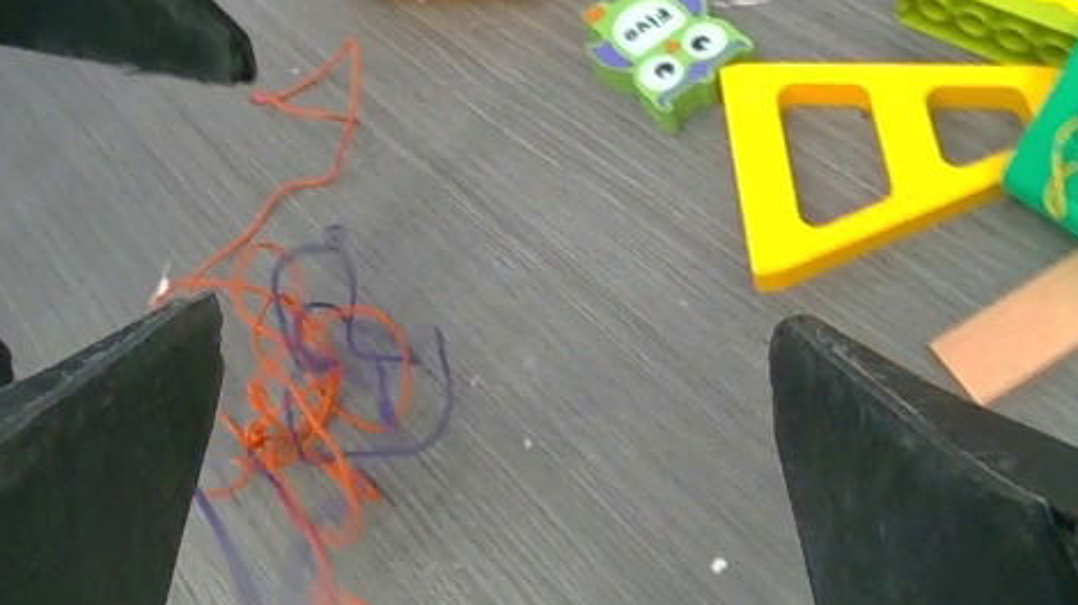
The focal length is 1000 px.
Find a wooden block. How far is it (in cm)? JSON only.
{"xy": [1074, 303], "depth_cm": 32.0}
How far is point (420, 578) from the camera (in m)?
0.355
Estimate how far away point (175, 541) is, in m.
0.132
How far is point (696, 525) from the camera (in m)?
0.335
